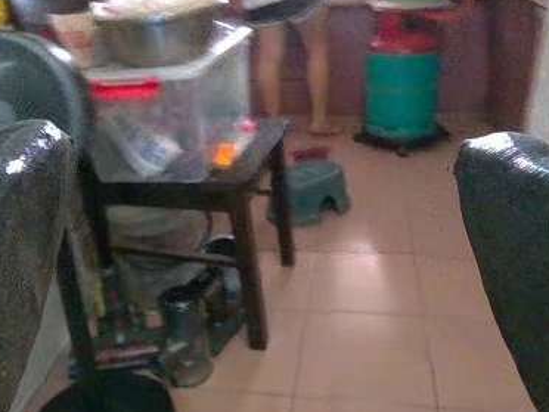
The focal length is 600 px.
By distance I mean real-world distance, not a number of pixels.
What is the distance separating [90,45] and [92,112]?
0.381 meters

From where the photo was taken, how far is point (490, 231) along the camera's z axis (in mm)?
95

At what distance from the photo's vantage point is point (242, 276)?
128.3cm

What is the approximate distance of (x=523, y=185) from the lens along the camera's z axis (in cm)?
8.5

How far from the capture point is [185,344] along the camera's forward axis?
49.15 inches

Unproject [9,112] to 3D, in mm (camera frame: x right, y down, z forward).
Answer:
(-372, -129, 808)

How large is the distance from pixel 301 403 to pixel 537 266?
3.969 feet

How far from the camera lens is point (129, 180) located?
117.8cm

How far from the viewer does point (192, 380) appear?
128.7 cm

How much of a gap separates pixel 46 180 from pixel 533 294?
7.0 cm

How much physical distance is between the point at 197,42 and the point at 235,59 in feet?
0.571

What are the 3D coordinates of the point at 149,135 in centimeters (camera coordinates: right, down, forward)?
(-24.1, -13.6, 112.8)

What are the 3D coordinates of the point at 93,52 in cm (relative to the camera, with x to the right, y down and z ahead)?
(-36.9, -31.1, 117.3)

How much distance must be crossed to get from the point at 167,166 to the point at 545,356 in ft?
3.647

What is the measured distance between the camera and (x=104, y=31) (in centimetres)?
112.2

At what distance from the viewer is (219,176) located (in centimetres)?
119.0

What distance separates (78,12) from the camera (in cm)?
129.6
